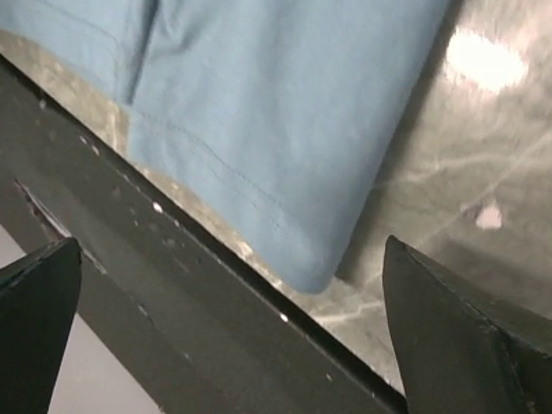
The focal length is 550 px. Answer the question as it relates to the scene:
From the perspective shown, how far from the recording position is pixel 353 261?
0.601 feet

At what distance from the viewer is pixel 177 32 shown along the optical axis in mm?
203

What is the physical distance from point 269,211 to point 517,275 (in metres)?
0.077

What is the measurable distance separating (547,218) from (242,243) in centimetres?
11.4

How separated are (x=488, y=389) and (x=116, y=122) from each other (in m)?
0.212

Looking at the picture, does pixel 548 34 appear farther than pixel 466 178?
No

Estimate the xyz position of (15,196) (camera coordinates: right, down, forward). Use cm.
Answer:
(-16.7, -0.7, 34.3)

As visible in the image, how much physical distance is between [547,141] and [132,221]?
190mm

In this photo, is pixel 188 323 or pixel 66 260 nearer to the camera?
pixel 66 260

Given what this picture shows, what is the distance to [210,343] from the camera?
0.249 meters

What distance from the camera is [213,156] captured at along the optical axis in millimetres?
204

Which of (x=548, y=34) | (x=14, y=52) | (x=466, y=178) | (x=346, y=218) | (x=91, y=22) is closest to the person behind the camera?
(x=548, y=34)

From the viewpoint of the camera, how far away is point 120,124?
251mm

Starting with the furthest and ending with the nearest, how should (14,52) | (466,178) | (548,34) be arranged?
(14,52) → (466,178) → (548,34)

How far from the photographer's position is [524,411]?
0.239ft

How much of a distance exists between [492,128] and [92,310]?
25.1 cm

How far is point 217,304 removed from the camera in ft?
0.779

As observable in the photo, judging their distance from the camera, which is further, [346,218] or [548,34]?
[346,218]

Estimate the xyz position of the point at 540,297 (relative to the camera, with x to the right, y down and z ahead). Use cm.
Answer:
(6.8, 2.3, 14.5)

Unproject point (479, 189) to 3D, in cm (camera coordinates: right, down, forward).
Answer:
(5.3, -0.5, 14.7)

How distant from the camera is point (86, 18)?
0.767 feet

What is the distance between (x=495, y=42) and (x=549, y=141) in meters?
0.027

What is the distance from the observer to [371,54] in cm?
15.5
